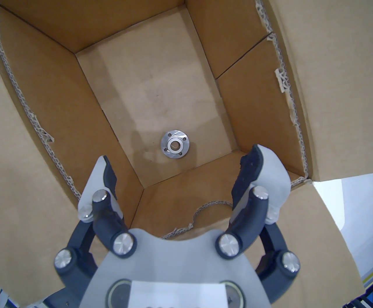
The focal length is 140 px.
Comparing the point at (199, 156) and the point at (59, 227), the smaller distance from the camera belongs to the point at (59, 227).
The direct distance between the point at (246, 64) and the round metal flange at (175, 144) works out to 17.2 centimeters.
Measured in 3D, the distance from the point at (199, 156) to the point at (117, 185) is 16.2 centimeters.
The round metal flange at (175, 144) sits 27.3 centimeters from the camera.
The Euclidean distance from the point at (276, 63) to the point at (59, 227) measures 26.0 centimeters.
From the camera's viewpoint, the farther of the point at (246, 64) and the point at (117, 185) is the point at (117, 185).
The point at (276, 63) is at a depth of 12.3 centimeters.
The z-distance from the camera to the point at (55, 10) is 14.4 centimeters.
